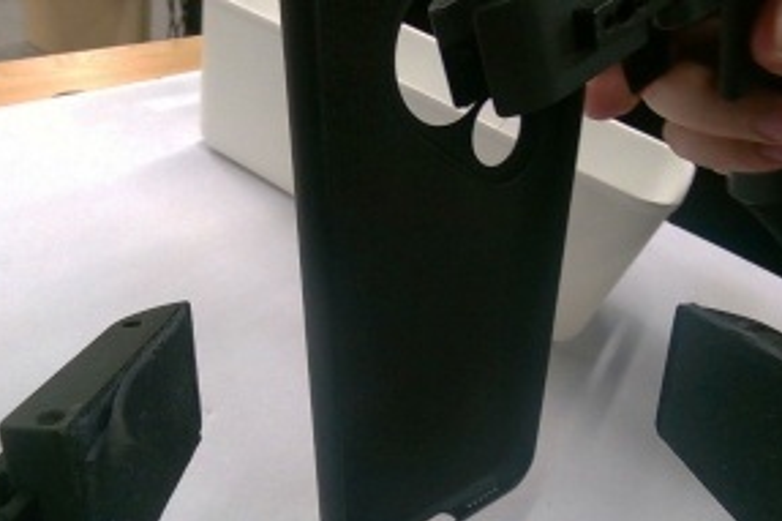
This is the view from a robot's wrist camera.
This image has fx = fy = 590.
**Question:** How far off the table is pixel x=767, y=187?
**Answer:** 12.9 cm

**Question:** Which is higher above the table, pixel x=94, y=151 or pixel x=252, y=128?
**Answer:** pixel x=252, y=128

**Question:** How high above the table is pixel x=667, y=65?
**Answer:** 15.3 cm

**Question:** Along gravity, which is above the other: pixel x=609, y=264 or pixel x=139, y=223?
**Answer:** pixel x=609, y=264

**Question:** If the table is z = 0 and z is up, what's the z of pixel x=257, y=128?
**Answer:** 3.2 cm

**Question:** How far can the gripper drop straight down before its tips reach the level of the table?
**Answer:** 11.3 cm

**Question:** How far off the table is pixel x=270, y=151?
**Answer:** 2.3 cm

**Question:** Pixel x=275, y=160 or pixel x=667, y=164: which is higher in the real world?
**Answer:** pixel x=667, y=164

